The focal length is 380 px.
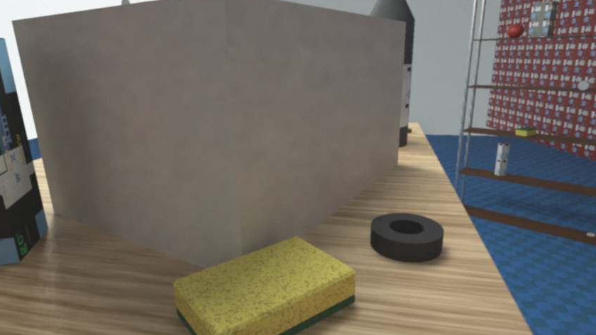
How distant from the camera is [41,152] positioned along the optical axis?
443 millimetres

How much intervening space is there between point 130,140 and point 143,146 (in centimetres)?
1.9

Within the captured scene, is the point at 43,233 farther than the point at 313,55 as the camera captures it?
Yes

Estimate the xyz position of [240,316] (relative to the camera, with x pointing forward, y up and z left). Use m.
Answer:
(0.231, -0.090, 0.035)

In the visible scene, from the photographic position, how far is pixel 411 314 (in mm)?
273

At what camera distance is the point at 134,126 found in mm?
337

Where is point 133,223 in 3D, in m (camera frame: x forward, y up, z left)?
(0.379, -0.056, 0.164)

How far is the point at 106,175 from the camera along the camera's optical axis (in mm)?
381

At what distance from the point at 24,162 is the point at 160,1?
0.748 ft

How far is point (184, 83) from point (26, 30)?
0.759 ft

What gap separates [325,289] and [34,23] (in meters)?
0.38

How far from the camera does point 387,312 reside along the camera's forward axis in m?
0.28

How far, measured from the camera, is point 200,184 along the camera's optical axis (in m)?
0.31

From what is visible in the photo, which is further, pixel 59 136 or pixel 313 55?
pixel 59 136

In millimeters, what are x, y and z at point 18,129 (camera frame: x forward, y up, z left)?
(371, 37, 273)

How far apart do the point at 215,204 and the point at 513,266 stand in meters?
2.00

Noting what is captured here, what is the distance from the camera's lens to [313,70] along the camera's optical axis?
0.36 metres

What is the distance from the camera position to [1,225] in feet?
1.11

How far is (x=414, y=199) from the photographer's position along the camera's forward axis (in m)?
0.48

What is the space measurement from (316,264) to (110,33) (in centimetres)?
25.6
